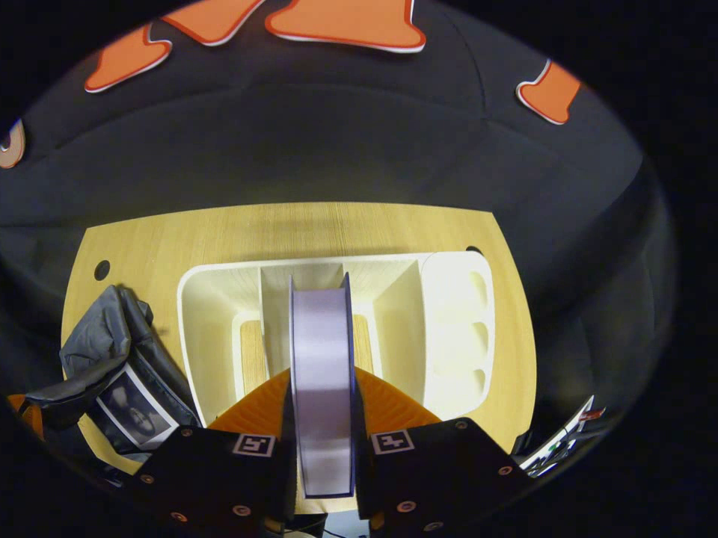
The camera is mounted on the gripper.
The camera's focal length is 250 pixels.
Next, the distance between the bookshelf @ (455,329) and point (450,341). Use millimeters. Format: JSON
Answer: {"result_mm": 18}
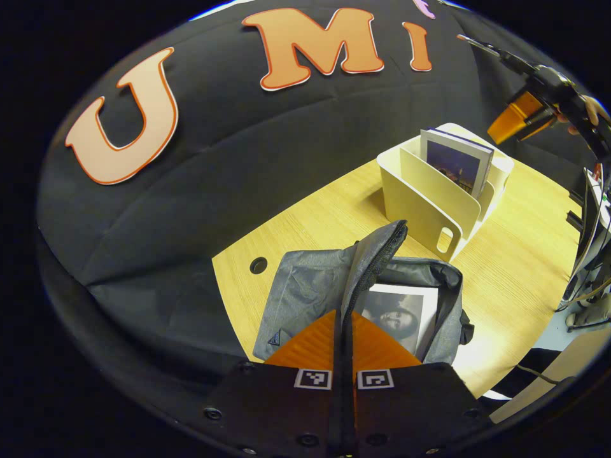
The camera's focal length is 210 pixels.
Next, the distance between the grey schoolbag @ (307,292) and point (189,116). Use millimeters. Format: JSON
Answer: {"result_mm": 510}
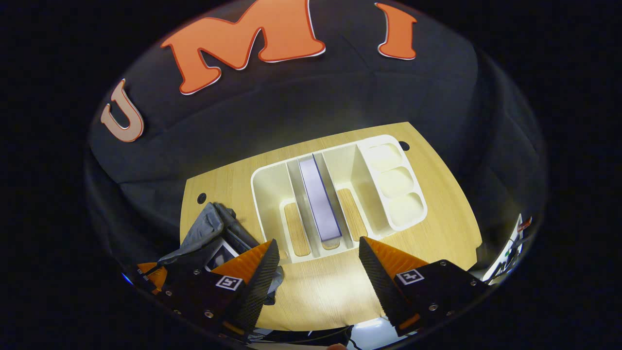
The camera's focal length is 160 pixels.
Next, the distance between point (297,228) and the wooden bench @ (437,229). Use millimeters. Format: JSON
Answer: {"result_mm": 464}
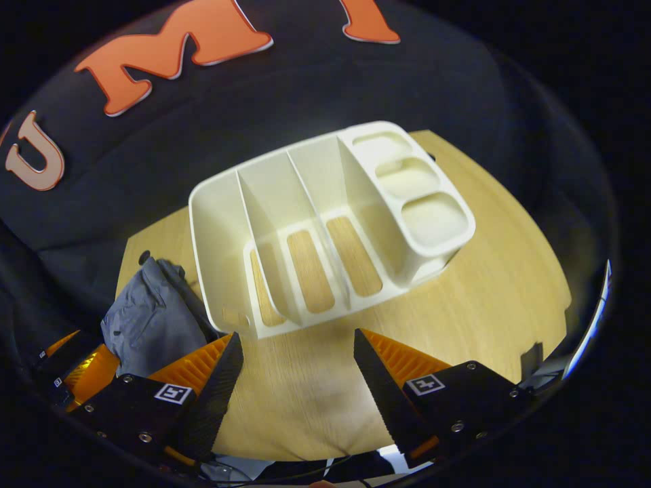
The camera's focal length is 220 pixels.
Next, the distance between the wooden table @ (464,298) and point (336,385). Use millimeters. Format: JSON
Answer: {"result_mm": 274}
